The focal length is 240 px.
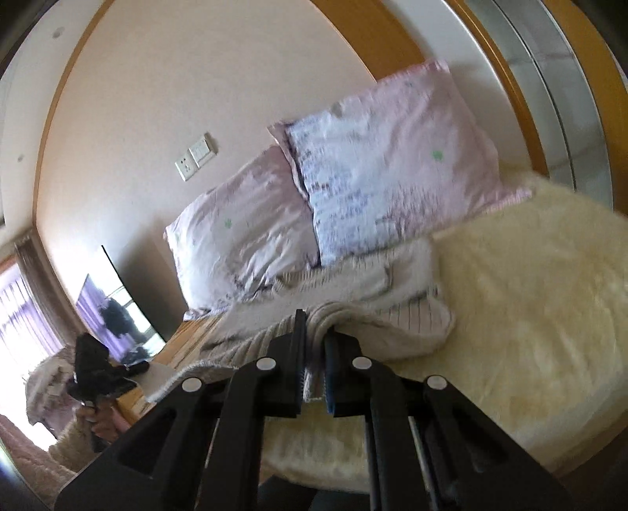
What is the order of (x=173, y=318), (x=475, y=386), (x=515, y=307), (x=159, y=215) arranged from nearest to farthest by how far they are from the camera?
(x=475, y=386) < (x=515, y=307) < (x=159, y=215) < (x=173, y=318)

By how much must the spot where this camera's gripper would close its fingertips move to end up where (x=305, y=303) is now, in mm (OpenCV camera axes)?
(-17, 48, 309)

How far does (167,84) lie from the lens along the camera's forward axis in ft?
1.874

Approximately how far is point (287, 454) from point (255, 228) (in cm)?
49.5

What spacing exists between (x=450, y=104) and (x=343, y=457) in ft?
1.971

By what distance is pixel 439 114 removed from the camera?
14.74 inches

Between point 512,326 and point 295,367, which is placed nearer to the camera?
point 295,367

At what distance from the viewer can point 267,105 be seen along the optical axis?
0.567 metres

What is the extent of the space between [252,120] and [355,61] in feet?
1.090

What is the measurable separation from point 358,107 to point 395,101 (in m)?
0.083

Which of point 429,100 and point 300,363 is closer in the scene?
point 300,363

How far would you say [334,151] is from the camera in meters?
0.482

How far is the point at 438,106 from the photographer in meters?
0.377

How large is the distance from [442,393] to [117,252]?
1229 mm

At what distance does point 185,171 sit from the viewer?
69.6cm

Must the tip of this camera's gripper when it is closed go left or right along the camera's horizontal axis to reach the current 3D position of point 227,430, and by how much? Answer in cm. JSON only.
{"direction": "left", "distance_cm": 2.4}

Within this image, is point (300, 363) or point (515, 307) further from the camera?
point (515, 307)

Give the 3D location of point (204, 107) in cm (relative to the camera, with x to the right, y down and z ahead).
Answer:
(-34.1, -46.5, 59.5)

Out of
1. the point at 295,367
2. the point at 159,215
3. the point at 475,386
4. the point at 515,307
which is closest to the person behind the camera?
the point at 295,367

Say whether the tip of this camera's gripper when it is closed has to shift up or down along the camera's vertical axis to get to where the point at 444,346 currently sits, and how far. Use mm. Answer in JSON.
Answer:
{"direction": "down", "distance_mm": 53}

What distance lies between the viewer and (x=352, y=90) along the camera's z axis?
51.0 cm

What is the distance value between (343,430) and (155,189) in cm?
94.0

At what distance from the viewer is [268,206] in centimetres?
56.1

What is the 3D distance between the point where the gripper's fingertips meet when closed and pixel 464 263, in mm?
273

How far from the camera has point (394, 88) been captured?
417 millimetres

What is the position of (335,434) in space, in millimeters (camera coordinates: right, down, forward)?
(19, 157, 172)

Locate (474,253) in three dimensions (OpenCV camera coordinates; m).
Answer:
(0.236, -0.005, 0.300)
